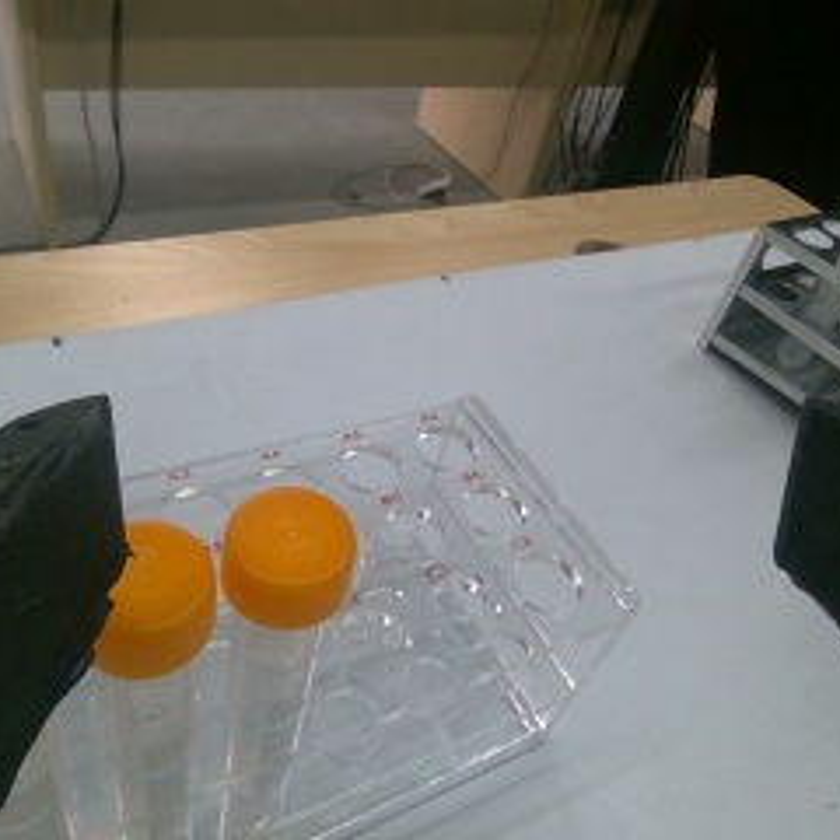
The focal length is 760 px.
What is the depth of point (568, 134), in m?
1.809
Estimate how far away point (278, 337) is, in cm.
35.1
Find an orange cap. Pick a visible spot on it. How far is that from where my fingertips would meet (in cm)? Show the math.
Where the fingertips would meet: pixel (437, 433), depth: about 11.2 cm
Orange cap: pixel (292, 533), depth: about 11.8 cm
Forward = object depth - fingertip depth = 11.8 - 11.2 = 0.6 cm
Right of the fingertips: about -2.2 cm
Down from the fingertips: about 1.6 cm
Total distance = sqrt(forward^2 + right^2 + down^2) = sqrt(0.6^2 + (-2.2)^2 + 1.6^2) = 2.8 cm
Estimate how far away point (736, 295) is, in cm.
37.5
